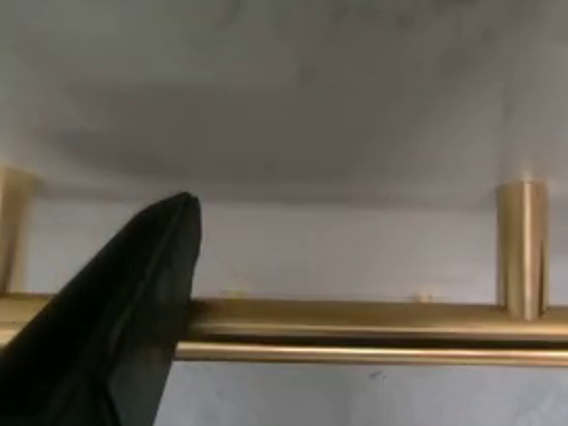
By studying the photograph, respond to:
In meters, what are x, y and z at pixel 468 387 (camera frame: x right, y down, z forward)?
(0.131, 0.124, 0.467)

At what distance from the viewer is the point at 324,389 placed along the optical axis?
1.571ft

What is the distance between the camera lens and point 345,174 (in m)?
0.166

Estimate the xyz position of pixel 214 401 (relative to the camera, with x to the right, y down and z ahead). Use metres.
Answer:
(-0.046, 0.132, 0.488)

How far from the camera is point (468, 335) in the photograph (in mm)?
141

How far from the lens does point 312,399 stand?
479mm

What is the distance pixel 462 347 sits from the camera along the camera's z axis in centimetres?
14.1

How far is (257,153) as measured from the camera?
153mm

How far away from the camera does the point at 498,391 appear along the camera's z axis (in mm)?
463

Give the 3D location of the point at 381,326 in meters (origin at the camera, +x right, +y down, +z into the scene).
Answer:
(0.021, 0.024, 0.143)

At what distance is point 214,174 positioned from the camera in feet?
0.557

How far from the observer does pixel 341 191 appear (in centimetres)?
17.8
